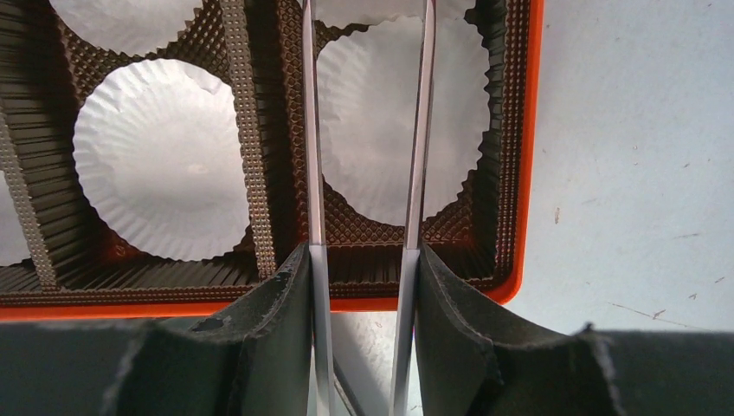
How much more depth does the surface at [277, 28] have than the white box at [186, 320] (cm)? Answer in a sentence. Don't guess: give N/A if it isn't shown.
N/A
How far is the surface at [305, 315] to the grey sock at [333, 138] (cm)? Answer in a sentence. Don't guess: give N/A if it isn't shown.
N/A
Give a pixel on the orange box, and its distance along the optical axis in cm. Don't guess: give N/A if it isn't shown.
[526, 130], 14.1 cm
